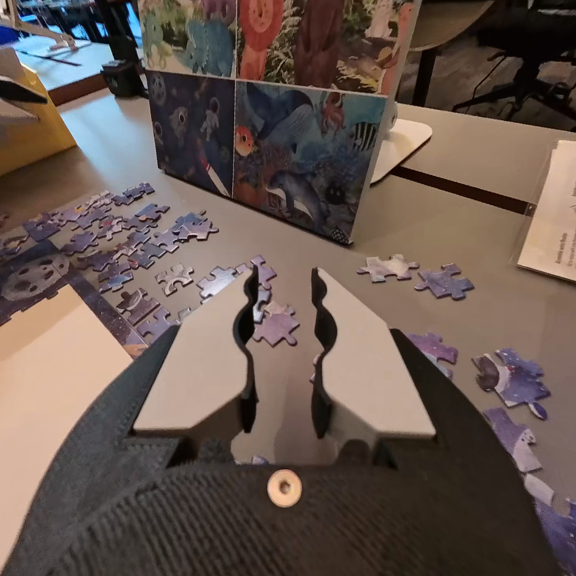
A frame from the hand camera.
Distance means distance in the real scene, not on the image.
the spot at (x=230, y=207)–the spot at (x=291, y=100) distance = 124 millimetres.
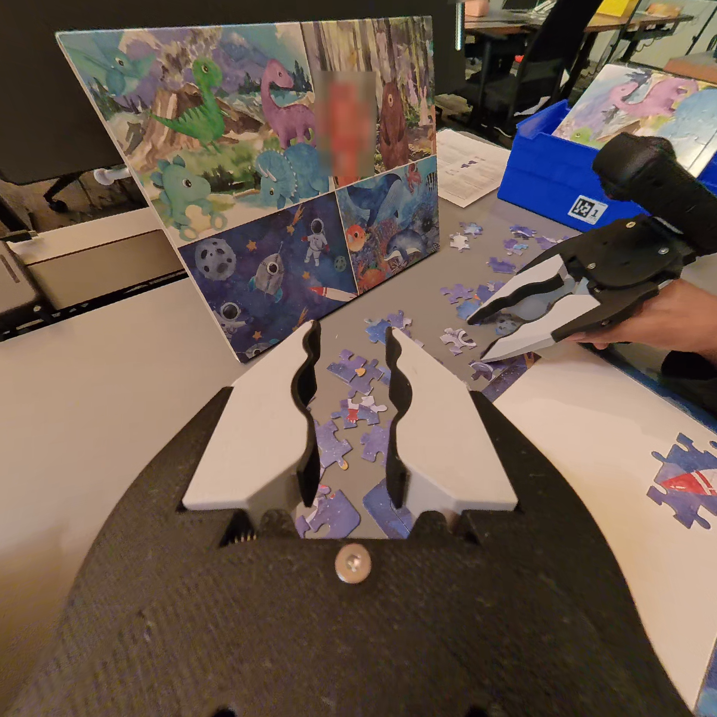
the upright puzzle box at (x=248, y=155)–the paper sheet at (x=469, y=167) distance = 508 millimetres.
